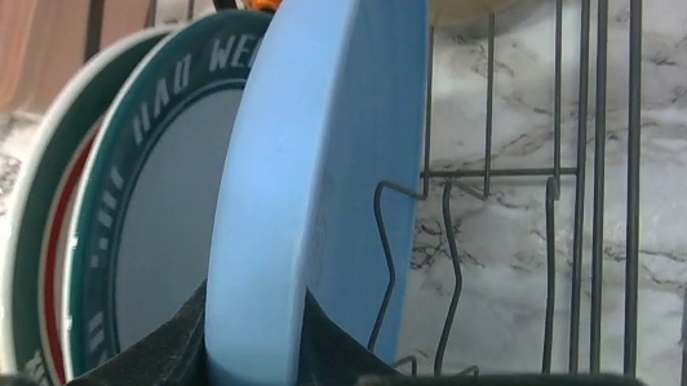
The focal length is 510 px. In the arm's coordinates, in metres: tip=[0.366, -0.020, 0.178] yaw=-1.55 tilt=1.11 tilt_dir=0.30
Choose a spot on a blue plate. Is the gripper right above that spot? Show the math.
Blue plate: at (329, 120)
Where the gripper would land: (369, 293)
Offset right in the picture ≈ 0.045 m, after correcting for the viewing angle (in raw pixels, the point is left of the landing spot)
Offset up in the picture ≈ 0.027 m
Picture right, in the arm's axes = (cos(yaw), sin(yaw)) = (cos(-1.55), sin(-1.55)) = (0.021, -1.000)
Picture up, in the arm's axes = (-sin(yaw), cos(yaw)) = (1.000, 0.021)
Move = offset right × picture right + offset up × picture up = 0.045 × (0.021, -1.000) + 0.027 × (1.000, 0.021) = (0.028, -0.044) m
Goal = tip + move = (0.366, -0.020) + (0.028, -0.044) = (0.394, -0.064) m
Distance to move = √(0.028² + (-0.044)²) = 0.052 m
Lined up (within 0.02 m)? 0.052 ≥ 0.02, so no
